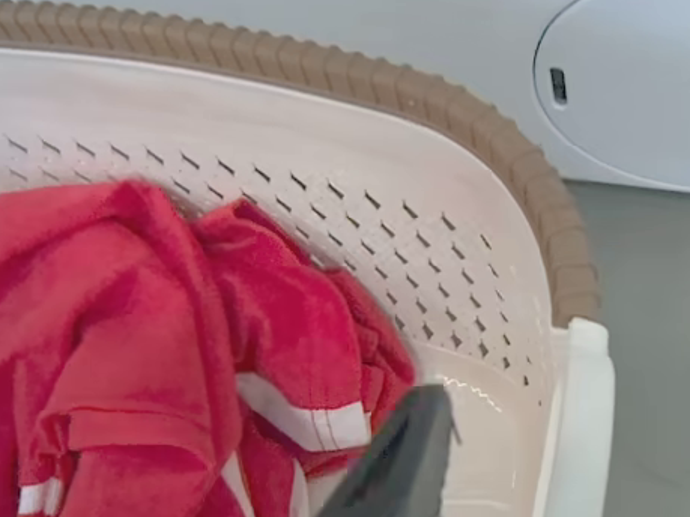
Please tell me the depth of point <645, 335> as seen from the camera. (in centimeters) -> 26.9
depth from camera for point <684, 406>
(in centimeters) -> 25.2
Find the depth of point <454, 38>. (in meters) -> 0.256
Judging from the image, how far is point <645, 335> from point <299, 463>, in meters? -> 0.135
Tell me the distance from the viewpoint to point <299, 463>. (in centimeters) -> 26.4
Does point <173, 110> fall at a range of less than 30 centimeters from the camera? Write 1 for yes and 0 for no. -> 1
